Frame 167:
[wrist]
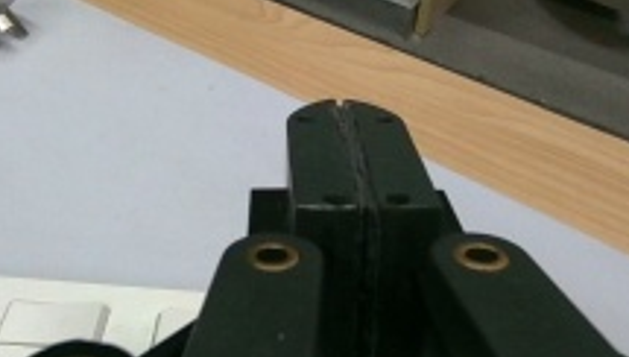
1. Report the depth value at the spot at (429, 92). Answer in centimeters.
The spot at (429, 92) appears at a camera distance of 34.9 cm.
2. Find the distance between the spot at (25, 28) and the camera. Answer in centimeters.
In camera coordinates, the spot at (25, 28) has a depth of 32.9 cm.
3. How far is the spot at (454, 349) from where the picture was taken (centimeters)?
Seen from the camera, the spot at (454, 349) lies at a depth of 6.5 cm.
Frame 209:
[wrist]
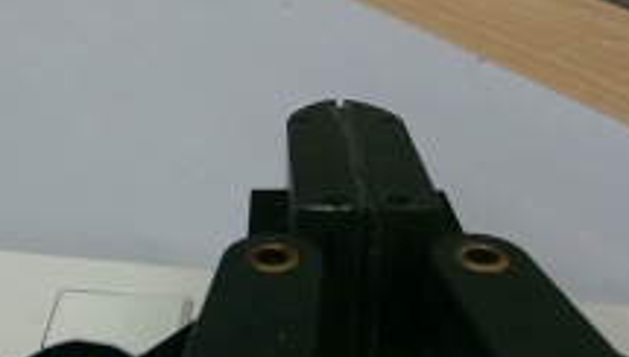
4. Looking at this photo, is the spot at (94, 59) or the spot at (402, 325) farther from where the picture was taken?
Of the spot at (94, 59) and the spot at (402, 325), the more remote from the camera is the spot at (94, 59).
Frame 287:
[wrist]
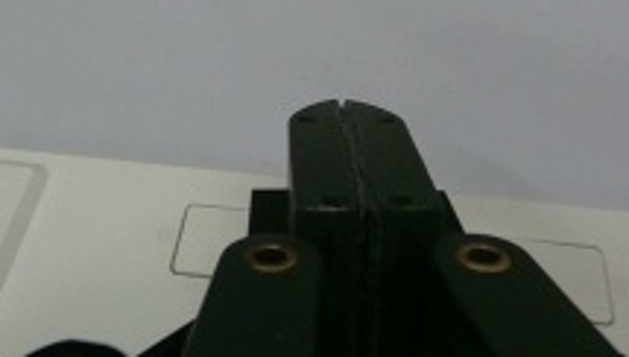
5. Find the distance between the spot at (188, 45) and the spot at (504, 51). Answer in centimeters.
The spot at (504, 51) lies at a distance from the spot at (188, 45) of about 8.6 cm.
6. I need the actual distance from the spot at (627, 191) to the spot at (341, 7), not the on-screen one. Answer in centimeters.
Measured point to point, the spot at (627, 191) and the spot at (341, 7) are 8.8 cm apart.
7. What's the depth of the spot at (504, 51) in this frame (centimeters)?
The estimated depth of the spot at (504, 51) from the camera is 17.1 cm.
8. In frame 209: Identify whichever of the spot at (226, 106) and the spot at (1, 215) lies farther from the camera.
As for the spot at (226, 106) and the spot at (1, 215), the farther away is the spot at (226, 106).
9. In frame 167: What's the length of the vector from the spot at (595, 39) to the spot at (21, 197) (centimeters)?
The actual distance between the spot at (595, 39) and the spot at (21, 197) is close to 155.5 cm.
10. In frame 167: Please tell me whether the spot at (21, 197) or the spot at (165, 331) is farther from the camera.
Between the spot at (21, 197) and the spot at (165, 331), the one lying at greater depth is the spot at (21, 197).
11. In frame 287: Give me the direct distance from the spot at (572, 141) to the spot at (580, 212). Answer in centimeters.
The distance separating the spot at (572, 141) and the spot at (580, 212) is roughly 4.3 cm.
